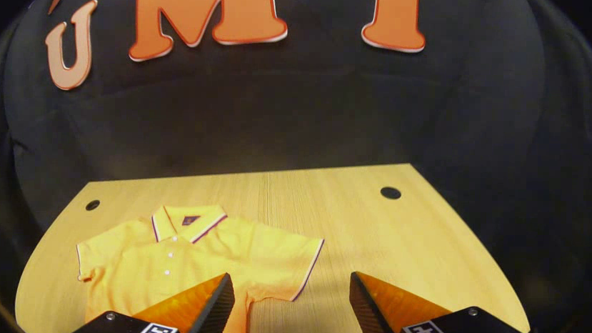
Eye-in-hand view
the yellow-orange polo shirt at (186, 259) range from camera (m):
0.335
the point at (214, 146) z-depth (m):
0.558
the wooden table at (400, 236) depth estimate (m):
0.402
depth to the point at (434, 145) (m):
0.603
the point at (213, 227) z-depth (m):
0.418
